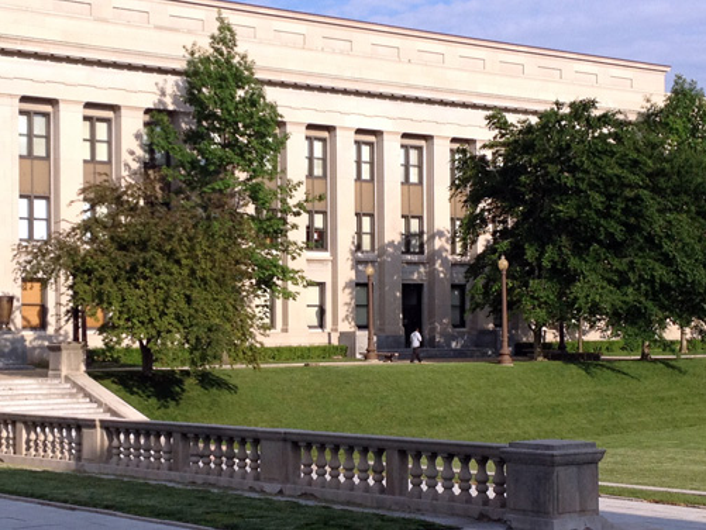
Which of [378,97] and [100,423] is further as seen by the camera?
[378,97]

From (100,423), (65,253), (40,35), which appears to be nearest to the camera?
(100,423)

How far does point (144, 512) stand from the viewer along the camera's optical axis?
20.0 metres

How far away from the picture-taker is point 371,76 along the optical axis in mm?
77243

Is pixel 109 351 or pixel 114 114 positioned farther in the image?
pixel 114 114

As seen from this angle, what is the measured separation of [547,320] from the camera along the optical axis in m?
68.3

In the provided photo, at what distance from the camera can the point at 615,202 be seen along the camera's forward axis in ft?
221

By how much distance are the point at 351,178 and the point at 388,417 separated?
24709mm

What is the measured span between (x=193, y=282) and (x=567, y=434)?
651 inches

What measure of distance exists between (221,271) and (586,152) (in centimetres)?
2366

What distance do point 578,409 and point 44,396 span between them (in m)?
24.1

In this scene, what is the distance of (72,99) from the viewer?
65.3 metres

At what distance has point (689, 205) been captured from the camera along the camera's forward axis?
70890 mm

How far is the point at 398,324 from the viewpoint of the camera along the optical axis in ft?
257

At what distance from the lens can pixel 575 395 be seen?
62824 mm

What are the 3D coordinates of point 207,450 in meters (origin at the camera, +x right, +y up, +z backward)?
(-2.47, -3.14, -24.70)

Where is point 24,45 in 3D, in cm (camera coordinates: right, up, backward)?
(-1449, 967, -6326)

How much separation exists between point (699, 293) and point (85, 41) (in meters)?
30.9

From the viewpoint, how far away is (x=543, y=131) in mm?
69543

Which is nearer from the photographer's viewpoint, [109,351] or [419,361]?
[109,351]

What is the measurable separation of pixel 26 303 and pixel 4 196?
4845mm

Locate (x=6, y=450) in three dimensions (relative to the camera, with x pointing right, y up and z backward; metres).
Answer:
(-7.20, -3.84, -30.10)

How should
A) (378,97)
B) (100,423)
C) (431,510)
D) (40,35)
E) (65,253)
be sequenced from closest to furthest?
(431,510), (100,423), (65,253), (40,35), (378,97)
